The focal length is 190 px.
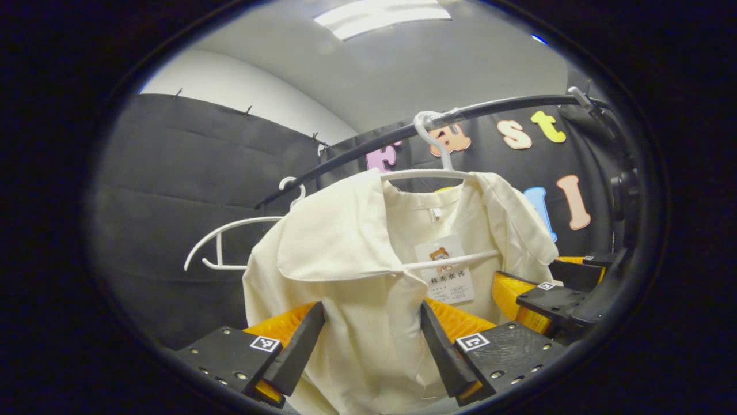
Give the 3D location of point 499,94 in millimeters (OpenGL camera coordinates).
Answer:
(1901, 1900, -1615)

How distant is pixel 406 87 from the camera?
1.991 m

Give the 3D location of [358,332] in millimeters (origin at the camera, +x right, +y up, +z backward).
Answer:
(-8, -113, -118)

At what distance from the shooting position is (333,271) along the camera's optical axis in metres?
0.101

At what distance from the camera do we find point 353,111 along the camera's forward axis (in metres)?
2.545

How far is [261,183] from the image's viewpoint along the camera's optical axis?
0.901m

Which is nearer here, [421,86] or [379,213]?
[379,213]

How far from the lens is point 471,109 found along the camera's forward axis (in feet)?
0.574

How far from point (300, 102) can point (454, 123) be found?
7.976 feet

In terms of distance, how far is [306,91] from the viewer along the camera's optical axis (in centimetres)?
206.1

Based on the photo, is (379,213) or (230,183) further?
(230,183)

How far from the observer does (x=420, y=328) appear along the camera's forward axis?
0.108m

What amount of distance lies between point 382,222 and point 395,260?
3.2cm

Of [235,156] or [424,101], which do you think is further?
[424,101]

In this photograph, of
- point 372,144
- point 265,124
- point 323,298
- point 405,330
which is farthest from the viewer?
point 265,124

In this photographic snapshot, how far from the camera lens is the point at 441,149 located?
0.621 feet

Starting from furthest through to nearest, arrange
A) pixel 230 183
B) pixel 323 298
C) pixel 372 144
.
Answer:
pixel 230 183
pixel 372 144
pixel 323 298

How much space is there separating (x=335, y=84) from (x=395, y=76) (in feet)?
2.746

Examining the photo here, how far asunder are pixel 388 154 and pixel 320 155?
61.7 cm

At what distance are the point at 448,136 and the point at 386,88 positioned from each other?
181.9 cm

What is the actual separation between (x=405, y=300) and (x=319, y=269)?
5.8 centimetres

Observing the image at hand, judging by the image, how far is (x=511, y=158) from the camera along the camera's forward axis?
67.5 cm

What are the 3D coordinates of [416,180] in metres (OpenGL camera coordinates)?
(0.260, 0.184, -0.960)
